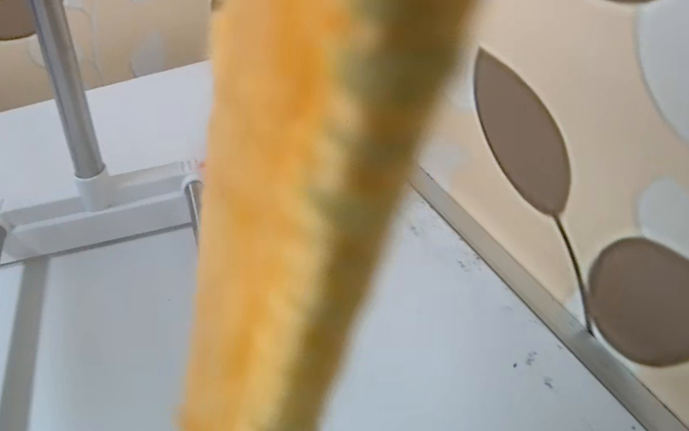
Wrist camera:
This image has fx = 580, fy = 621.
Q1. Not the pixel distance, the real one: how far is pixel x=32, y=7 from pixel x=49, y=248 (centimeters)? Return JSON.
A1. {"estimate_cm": 18.0}

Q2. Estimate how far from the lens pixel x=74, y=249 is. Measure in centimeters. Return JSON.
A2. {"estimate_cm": 44.1}

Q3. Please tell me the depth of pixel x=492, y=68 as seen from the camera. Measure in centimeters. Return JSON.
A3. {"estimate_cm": 40.6}

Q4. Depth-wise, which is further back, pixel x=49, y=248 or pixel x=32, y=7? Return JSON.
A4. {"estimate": "pixel x=49, y=248"}

